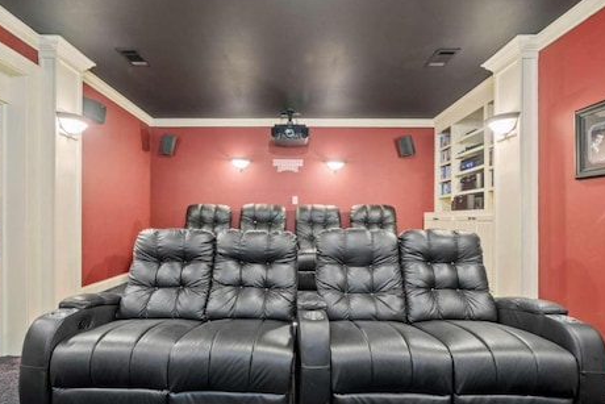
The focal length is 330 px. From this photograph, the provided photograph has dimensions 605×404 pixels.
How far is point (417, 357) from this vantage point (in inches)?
57.7

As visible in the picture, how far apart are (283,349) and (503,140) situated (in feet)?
9.31

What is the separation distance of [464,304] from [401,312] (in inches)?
15.6

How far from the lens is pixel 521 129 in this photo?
292cm

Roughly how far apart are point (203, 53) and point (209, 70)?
1.12 feet

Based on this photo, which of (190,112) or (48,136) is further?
(190,112)

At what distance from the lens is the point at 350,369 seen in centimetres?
145

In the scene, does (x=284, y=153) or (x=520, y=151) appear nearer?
(x=520, y=151)

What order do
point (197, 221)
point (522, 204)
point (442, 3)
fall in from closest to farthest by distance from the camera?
1. point (442, 3)
2. point (522, 204)
3. point (197, 221)

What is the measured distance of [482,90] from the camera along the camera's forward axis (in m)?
3.82

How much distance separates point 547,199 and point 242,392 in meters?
2.73

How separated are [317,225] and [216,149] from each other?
79.9 inches

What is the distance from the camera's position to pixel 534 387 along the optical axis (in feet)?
4.71

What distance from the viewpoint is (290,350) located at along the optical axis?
1.51 metres

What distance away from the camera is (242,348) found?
58.8 inches

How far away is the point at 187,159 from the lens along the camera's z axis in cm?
510

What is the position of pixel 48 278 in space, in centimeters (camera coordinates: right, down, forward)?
(-209, 63, 258)

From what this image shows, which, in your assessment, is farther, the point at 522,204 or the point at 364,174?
the point at 364,174

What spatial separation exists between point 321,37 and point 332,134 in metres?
2.38

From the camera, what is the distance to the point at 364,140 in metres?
5.14

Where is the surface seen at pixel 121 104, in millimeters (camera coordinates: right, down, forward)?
(-2282, -1201, 4182)

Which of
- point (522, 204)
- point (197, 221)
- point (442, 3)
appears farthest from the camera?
point (197, 221)

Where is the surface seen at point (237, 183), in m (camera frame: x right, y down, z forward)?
(-1.02, -0.26, 5.10)
